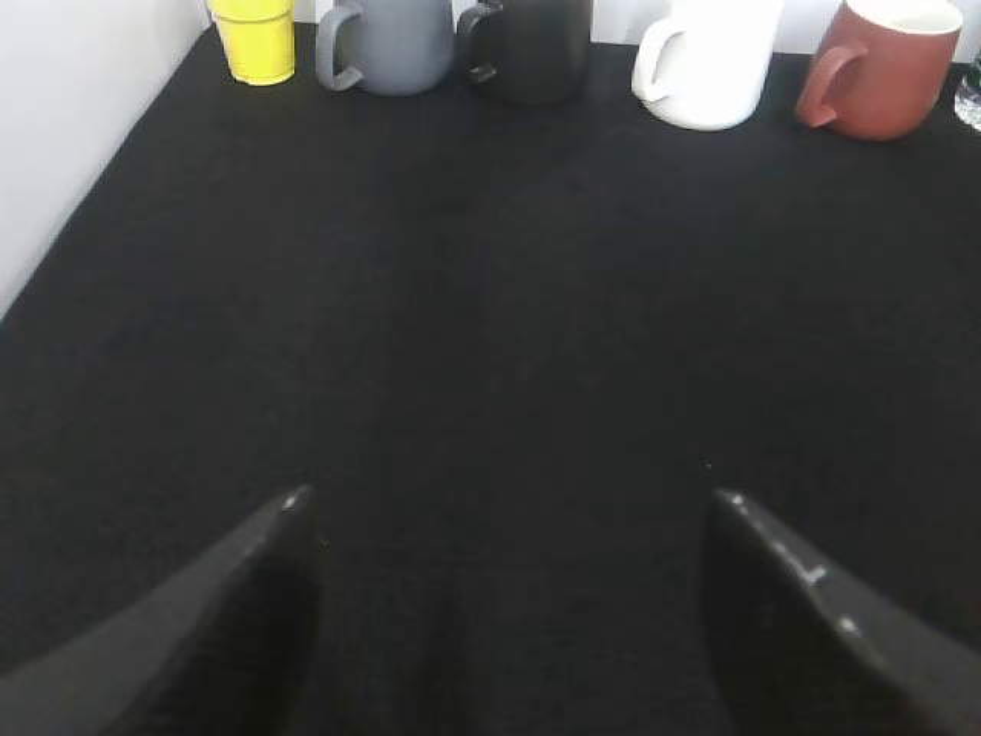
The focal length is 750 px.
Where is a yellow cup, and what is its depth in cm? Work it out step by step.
Location: (255, 39)
Opposite edges: (223, 43), (295, 43)
Span in the image = 295 − 223 = 72 px
True span ≈ 4.7 cm
Distance from the camera = focal length × true span / span in the image = 750 × 4.7 / 72 = 49.0 cm
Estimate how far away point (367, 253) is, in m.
0.40
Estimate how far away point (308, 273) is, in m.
0.39
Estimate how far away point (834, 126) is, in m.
0.49
